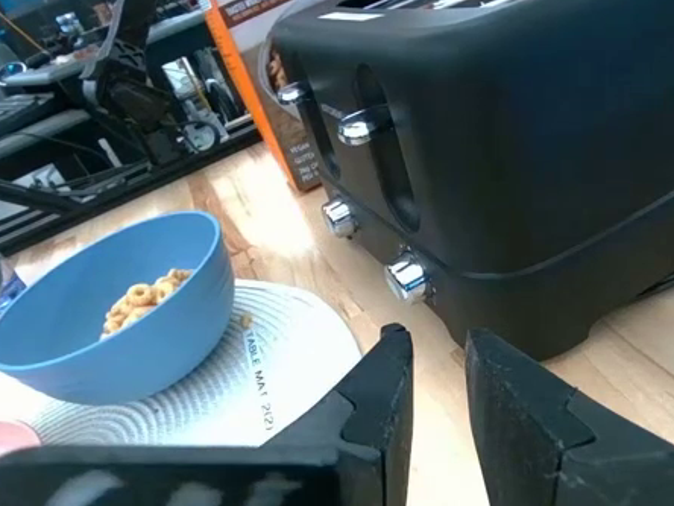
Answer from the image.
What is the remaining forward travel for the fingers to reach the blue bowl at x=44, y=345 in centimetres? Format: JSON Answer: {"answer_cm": 18.3}
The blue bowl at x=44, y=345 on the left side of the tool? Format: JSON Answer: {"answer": true}
